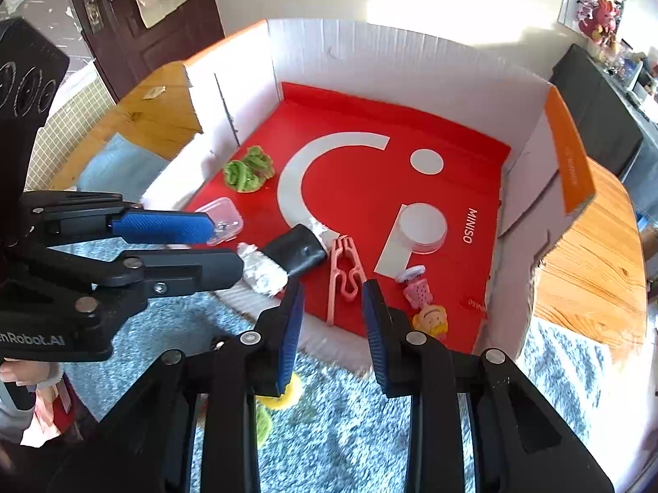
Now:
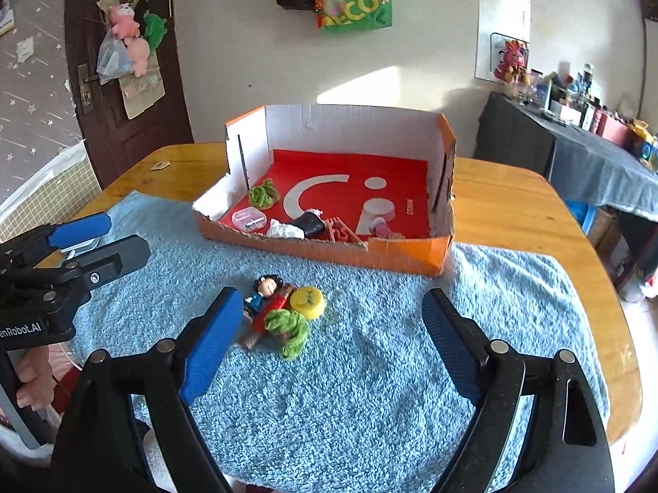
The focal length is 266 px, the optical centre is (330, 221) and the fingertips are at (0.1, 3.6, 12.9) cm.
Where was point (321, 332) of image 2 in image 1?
[290, 427]
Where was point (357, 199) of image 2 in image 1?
[392, 191]
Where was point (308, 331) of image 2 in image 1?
[274, 422]
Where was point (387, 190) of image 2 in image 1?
[442, 179]
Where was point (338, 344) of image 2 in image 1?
[306, 447]
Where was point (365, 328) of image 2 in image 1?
[344, 436]
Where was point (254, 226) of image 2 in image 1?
[223, 235]
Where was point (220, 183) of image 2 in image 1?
[186, 150]
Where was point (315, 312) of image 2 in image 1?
[286, 402]
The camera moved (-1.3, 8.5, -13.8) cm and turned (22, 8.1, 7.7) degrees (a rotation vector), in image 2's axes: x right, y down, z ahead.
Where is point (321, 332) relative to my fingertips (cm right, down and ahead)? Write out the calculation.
In image 1: (290, 427)
Lens distortion: too large to triangulate
Depth ≈ 20.7 cm
Right of the camera ≈ -0.7 cm
Down from the camera ≈ 9.2 cm
Offset = (right, down, depth) − fingertips = (-0.7, 9.2, 20.7) − (0.1, 3.6, 12.9) = (-0.8, 5.6, 7.8) cm
Would closing now pinch that exact spot? no
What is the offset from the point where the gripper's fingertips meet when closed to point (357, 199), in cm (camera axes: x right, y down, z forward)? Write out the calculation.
In image 1: (392, 191)
Lens distortion: small
Without the rotation = (392, 191) rotated by (-22, -8.1, -7.7) degrees = (357, 289)
Disparity in y = 289 − 199 = 90 px
Pixels from centre = 289 − 221 = 68 px
Depth = (focal length × move down − pixels from centre × move ahead) ÷ disparity = (266 × 8.5 − 68 × (-13.8)) ÷ 90 = (2261 − (-938.4)) ÷ 90 = 3199.4 ÷ 90 = 35.5 cm
Right of the camera = (x − centre x) × depth ÷ focal length = (357 − 330) × 35.5 ÷ 266 = 3.6 cm
Down from the camera = (y − centre y) × depth ÷ focal length = (199 − 221) × 35.5 ÷ 266 = -2.9 cm
Offset = (right, down, depth) − fingertips = (3.6, -2.9, 35.5) − (0.1, 3.6, 12.9) = (3.5, -6.5, 22.6) cm
Would closing now pinch that exact spot? no
